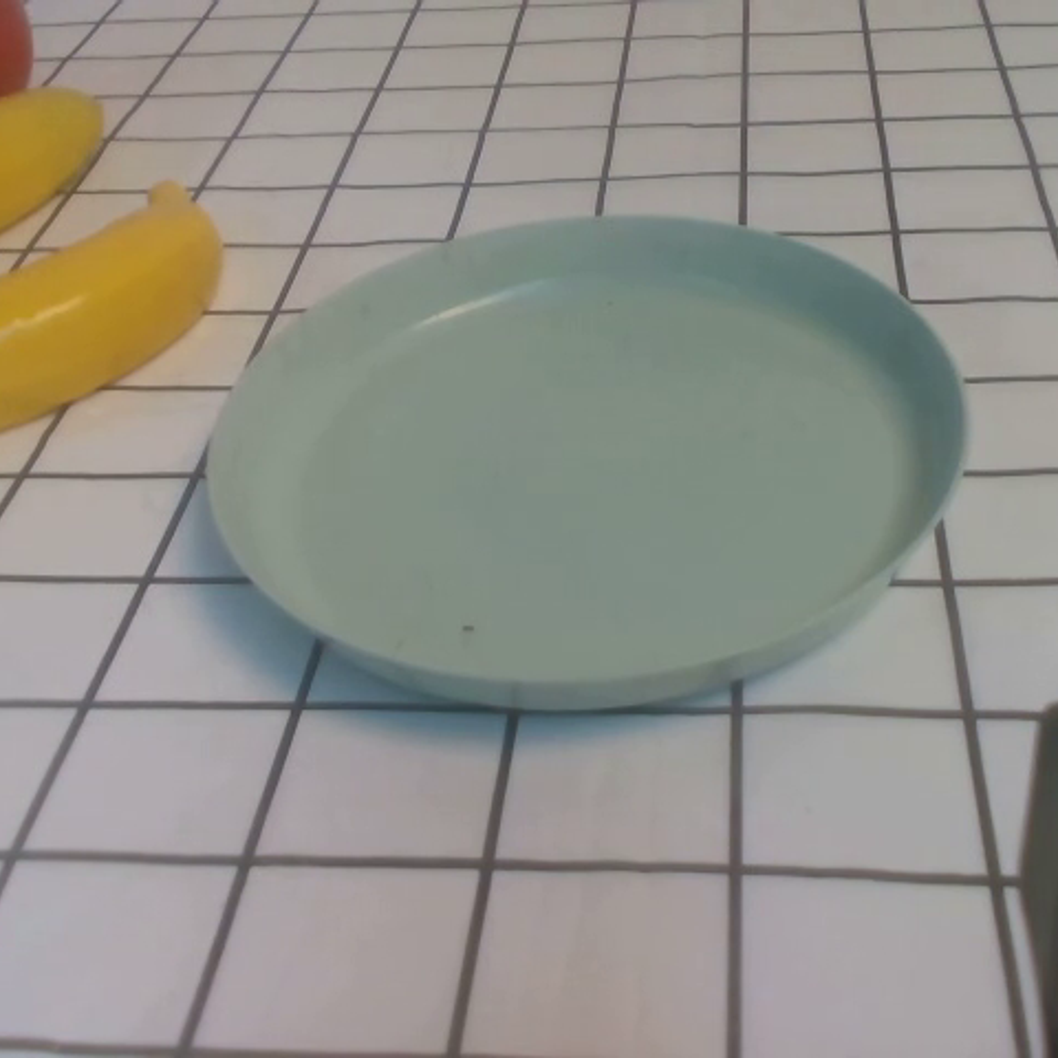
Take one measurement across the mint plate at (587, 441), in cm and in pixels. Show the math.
Real size ≈ 19.6 cm
Opposite edges: (207, 484), (967, 442)
Size in the image = √((967 - 207)² + (484 - 442)²) = 761 px
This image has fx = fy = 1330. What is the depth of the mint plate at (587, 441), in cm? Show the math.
Distance = focal length · real size / size in the image = 1330 · 19.6 / 761 = 34.3 cm
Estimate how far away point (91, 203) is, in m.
0.509
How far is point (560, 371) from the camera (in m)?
0.400
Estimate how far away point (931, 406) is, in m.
0.365
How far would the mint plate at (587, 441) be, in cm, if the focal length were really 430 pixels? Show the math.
Distance = focal length · real size / size in the image = 430 · 19.6 / 761 = 11.1 cm
